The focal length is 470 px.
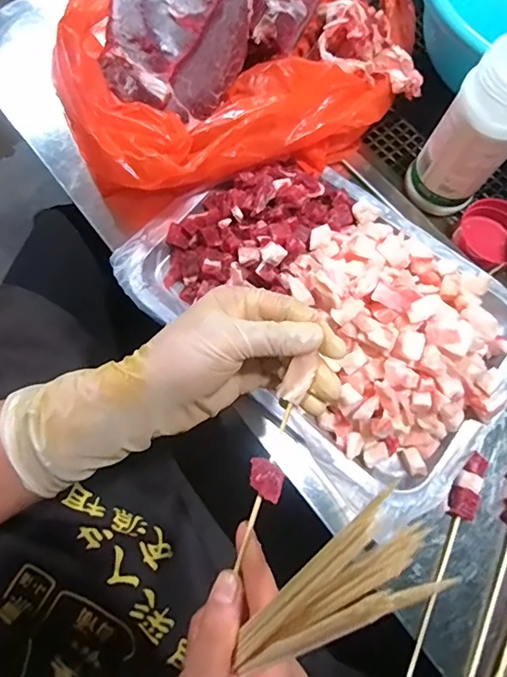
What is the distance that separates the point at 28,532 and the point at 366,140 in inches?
18.86

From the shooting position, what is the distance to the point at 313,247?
14.53 inches

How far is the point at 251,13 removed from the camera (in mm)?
375

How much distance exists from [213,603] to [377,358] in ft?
0.639

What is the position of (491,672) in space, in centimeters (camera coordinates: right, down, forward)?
(16.1, 22.3, 35.4)

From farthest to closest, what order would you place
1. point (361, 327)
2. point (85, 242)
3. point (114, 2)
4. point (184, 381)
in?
point (85, 242) → point (114, 2) → point (361, 327) → point (184, 381)

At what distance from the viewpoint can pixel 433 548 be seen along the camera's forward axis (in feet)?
1.225

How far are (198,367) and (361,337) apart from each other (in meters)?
0.148

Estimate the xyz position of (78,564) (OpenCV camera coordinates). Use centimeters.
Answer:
(-15.4, 19.5, 43.8)

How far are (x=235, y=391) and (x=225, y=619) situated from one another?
0.119 metres

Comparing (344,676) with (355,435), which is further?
(344,676)

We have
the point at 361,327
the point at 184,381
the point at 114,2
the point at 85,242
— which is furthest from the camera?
the point at 85,242

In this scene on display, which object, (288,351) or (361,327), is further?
(361,327)

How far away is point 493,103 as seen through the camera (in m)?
0.327

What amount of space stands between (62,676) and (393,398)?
30.7 centimetres

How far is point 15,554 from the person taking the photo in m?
0.398

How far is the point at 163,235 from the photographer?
407 millimetres

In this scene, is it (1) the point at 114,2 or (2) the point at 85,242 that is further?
(2) the point at 85,242

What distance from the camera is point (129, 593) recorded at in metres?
0.456

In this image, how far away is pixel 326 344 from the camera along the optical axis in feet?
0.871

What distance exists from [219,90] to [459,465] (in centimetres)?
36.4

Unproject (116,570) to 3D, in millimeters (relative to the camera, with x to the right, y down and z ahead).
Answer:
(-127, 210, 460)

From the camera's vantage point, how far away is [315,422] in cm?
38.0
